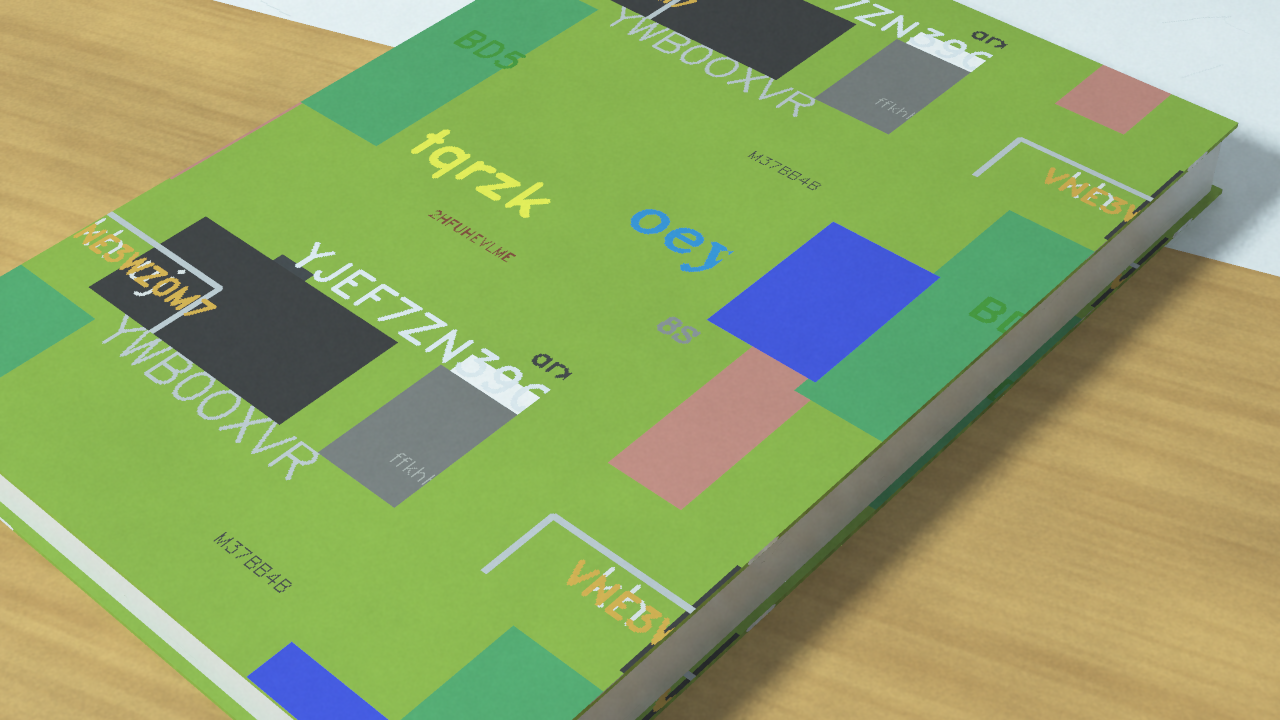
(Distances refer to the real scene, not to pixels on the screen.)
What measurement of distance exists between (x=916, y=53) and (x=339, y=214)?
0.12 metres

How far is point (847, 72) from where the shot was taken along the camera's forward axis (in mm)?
366

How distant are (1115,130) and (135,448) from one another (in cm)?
18.4

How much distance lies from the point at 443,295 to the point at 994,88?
116mm

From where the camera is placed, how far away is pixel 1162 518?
0.30 m

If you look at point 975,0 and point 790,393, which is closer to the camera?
point 790,393

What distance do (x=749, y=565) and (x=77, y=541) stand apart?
103 mm

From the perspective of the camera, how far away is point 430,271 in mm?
326

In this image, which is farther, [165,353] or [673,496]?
[165,353]

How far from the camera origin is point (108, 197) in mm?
370

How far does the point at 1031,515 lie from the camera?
0.998 ft

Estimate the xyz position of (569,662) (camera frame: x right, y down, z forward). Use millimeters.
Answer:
(-10, 42, 264)

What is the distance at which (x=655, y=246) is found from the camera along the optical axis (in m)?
0.33

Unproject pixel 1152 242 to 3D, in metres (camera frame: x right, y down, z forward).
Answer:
(0.095, -0.022, 0.351)

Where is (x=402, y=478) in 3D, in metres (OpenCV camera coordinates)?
(-0.036, 0.018, 0.290)

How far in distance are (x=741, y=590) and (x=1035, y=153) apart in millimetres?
112

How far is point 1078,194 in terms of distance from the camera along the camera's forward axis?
337 mm

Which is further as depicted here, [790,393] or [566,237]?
[566,237]

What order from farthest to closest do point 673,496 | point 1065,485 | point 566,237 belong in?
1. point 566,237
2. point 1065,485
3. point 673,496

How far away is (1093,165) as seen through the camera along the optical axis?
0.34 m

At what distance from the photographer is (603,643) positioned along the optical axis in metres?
0.27

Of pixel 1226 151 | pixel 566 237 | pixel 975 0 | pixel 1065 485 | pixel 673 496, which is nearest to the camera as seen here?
pixel 673 496

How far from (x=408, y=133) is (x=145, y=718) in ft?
0.41
